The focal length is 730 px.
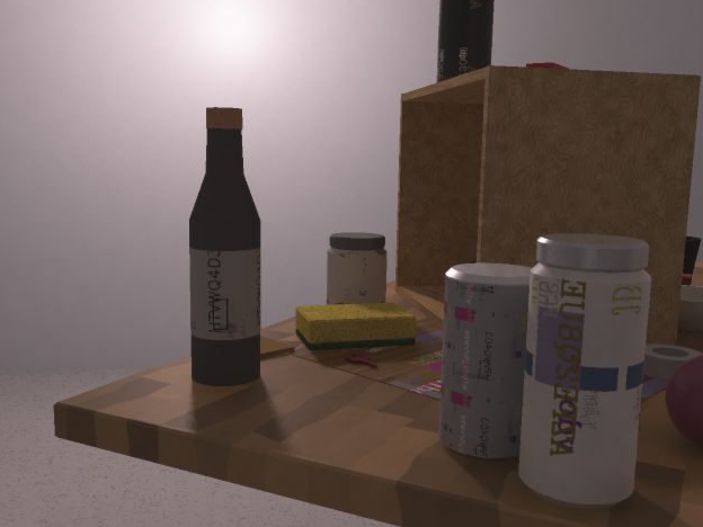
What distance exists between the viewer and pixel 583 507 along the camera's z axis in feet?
1.329

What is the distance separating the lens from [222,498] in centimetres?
208.3

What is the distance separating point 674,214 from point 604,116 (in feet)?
0.419

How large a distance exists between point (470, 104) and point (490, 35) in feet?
0.408

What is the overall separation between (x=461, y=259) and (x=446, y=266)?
0.024m

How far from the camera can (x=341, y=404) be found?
0.573 meters

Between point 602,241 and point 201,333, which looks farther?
point 201,333

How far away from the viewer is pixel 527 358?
1.382ft

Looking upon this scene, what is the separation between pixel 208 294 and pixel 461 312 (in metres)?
0.234

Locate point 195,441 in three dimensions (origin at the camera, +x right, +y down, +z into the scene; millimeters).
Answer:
(-109, 124, 506)

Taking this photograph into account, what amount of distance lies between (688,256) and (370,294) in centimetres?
49.2

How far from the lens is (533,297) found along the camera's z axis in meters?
0.413

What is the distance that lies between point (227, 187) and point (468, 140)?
1.704 feet

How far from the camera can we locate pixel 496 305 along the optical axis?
0.451 m

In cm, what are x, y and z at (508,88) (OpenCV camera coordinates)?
(14.8, -16.5, 68.7)

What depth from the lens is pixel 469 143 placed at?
3.382 ft

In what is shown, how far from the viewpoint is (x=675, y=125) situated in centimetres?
72.3

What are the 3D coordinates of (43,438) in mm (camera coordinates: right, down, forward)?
(-1055, 600, 2493)

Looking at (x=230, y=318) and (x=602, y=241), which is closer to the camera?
(x=602, y=241)

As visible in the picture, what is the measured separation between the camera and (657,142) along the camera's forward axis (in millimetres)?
722
